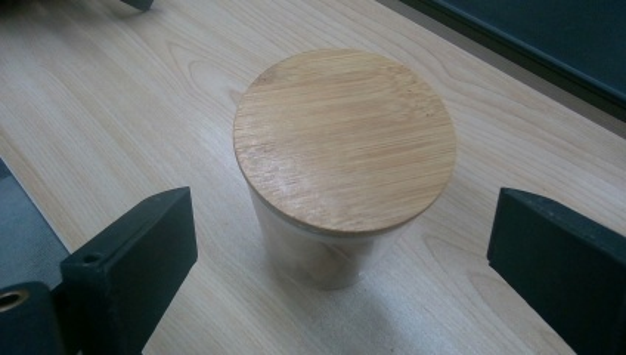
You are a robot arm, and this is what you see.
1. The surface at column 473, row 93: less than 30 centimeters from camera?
Yes.
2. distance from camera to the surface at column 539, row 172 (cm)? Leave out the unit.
19.6
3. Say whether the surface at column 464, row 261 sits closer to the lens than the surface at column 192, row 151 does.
Yes.
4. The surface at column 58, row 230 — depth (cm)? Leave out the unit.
17.0
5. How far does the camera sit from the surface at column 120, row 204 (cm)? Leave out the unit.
17.8
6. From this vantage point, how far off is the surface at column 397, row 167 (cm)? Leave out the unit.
9.1
